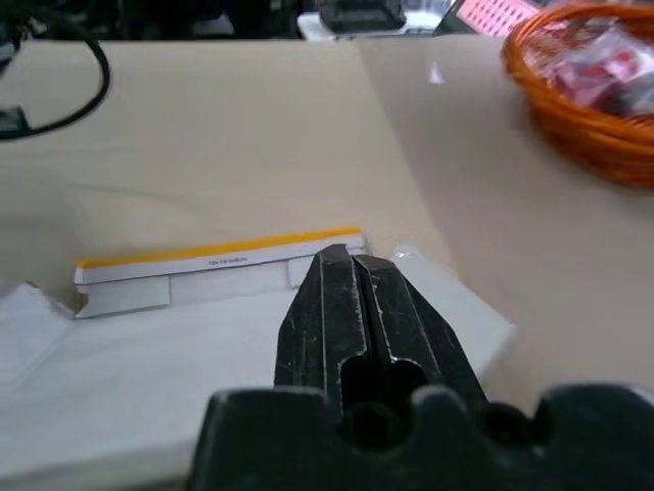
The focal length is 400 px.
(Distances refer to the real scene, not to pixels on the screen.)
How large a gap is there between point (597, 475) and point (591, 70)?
0.401m

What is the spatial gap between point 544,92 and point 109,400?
1.190 feet

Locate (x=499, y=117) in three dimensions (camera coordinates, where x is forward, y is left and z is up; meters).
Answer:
(0.390, -0.172, 0.125)

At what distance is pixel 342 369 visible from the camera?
6.1cm

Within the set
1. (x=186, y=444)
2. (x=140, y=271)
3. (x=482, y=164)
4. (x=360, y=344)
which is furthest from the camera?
(x=482, y=164)

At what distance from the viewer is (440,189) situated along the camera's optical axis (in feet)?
1.006

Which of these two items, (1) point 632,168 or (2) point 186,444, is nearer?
(2) point 186,444

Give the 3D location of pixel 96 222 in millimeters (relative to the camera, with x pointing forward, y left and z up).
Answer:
(268, 151, 15)

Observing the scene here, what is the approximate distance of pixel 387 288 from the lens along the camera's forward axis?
76 mm

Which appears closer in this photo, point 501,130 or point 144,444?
point 144,444

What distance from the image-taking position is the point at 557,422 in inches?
2.19

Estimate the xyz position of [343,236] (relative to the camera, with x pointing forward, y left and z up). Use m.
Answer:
(0.253, -0.014, 0.005)

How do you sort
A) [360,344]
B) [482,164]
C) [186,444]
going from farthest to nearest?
[482,164]
[186,444]
[360,344]

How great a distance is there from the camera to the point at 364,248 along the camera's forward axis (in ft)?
0.841

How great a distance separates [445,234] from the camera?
0.891ft

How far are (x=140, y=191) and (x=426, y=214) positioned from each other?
0.673 feet

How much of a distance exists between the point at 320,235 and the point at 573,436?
0.203 metres

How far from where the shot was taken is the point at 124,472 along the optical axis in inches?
6.16

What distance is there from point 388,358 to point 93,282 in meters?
0.206

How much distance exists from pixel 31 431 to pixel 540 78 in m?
0.403

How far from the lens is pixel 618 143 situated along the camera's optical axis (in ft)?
0.968

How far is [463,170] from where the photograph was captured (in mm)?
326

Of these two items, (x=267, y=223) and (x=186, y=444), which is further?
(x=267, y=223)
